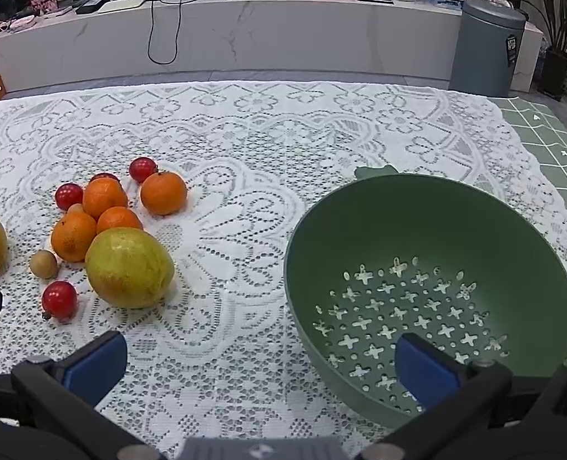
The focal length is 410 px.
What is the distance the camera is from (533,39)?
1394 mm

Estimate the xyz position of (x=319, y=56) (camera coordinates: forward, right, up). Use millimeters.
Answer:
(1572, 149, 696)

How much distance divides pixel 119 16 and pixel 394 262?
160.7cm

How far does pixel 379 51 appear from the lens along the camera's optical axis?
1543 mm

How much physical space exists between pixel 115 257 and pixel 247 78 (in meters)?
1.43

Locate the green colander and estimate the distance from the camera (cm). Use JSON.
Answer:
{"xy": [430, 208], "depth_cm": 32.0}

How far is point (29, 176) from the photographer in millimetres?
459

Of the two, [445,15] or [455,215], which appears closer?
[455,215]

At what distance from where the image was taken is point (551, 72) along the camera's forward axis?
60.36 inches

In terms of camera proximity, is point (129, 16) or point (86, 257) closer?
point (86, 257)

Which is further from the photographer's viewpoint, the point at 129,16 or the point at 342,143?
the point at 129,16

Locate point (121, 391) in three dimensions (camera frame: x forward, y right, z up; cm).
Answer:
(26.9, -11.6, -11.7)

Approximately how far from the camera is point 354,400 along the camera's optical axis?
20.7 centimetres

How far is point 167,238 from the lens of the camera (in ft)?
1.24

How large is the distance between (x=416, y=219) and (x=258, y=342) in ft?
0.52

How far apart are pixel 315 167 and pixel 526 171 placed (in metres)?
0.28

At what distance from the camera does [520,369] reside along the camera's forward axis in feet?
0.82

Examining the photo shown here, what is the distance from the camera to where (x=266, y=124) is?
52.3cm
